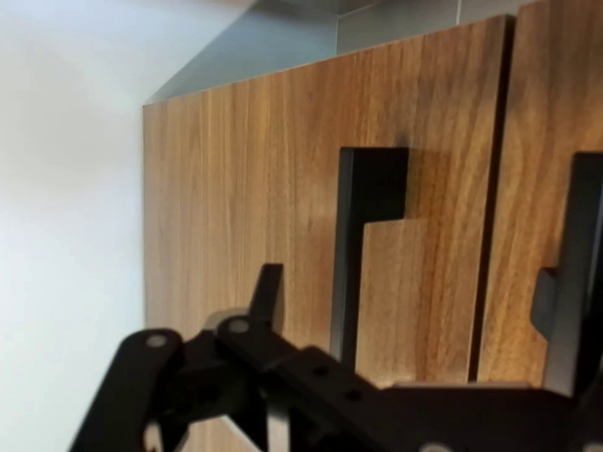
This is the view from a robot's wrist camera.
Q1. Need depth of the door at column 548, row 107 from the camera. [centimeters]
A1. 16.2 centimeters.

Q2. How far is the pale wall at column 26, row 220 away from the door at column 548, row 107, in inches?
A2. 26.7 inches.

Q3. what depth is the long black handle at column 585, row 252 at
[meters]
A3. 0.121 meters.

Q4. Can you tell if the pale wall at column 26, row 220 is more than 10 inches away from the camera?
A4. Yes.

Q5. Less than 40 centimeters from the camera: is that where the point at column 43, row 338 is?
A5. No.

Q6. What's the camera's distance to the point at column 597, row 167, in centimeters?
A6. 11.7 centimeters.

